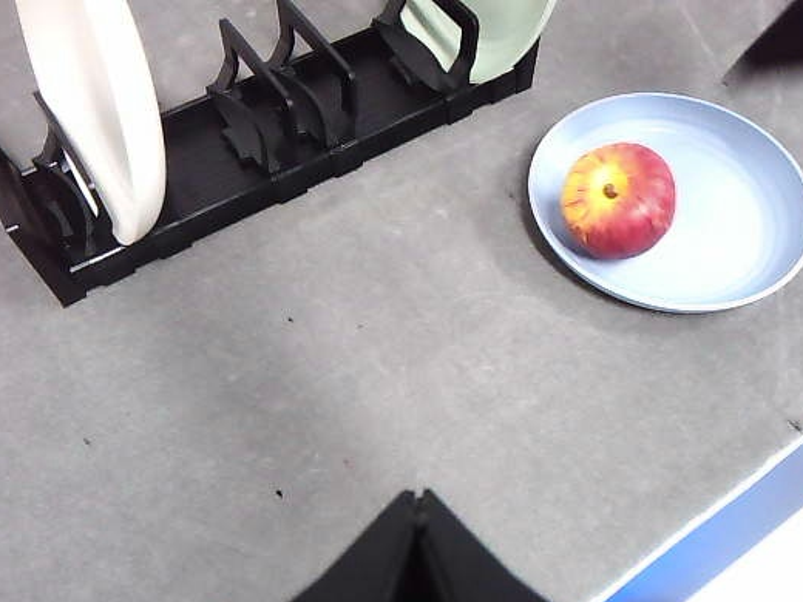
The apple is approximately 7.2 centimetres in width.
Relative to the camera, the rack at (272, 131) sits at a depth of 52.8 centimetres.
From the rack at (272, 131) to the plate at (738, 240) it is 34.8 centimetres.
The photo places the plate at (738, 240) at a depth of 49.8 centimetres.
